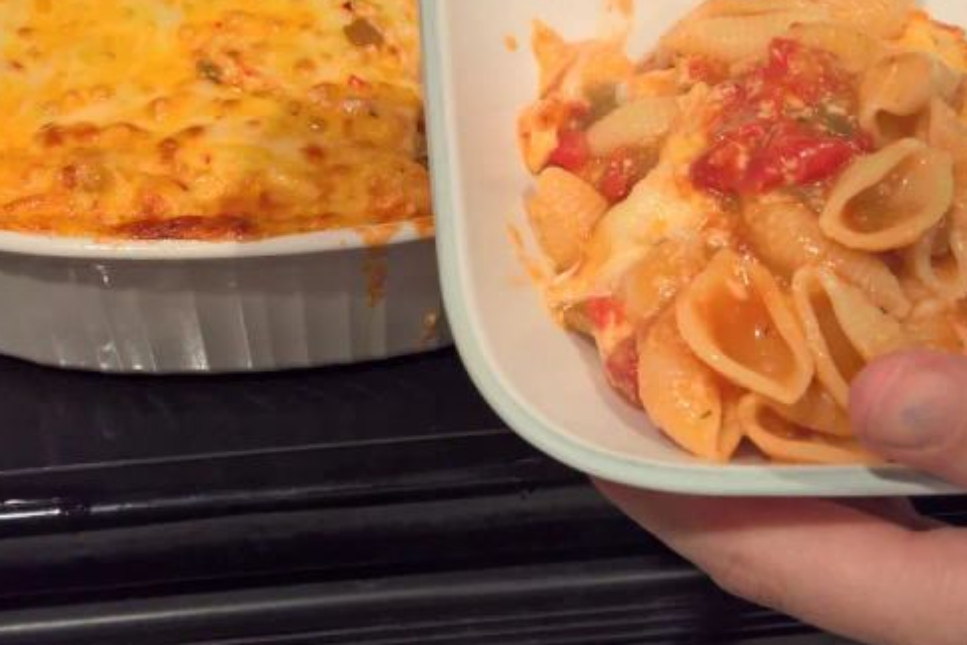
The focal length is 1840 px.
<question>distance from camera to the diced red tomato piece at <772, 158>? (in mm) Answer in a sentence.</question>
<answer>The distance between the camera and the diced red tomato piece at <772, 158> comes out to 371 mm.</answer>
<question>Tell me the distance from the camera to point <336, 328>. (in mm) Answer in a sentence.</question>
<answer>Point <336, 328> is at a depth of 519 mm.</answer>
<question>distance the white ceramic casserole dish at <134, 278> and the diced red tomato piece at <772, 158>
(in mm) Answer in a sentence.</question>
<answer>The 3D distance between the white ceramic casserole dish at <134, 278> and the diced red tomato piece at <772, 158> comes to 193 mm.</answer>
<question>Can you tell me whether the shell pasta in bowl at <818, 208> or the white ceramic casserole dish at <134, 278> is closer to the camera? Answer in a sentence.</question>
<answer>Comparing the shell pasta in bowl at <818, 208> with the white ceramic casserole dish at <134, 278>, the nearer to the camera is the shell pasta in bowl.</answer>
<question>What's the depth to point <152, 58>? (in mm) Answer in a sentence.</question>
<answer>Point <152, 58> has a depth from the camera of 543 mm.</answer>
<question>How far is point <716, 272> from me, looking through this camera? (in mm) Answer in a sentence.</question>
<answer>From where the picture was taken, point <716, 272> is about 363 mm away.</answer>
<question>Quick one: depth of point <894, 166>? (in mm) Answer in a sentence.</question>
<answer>From the viewpoint of this photo, point <894, 166> is 369 mm away.</answer>
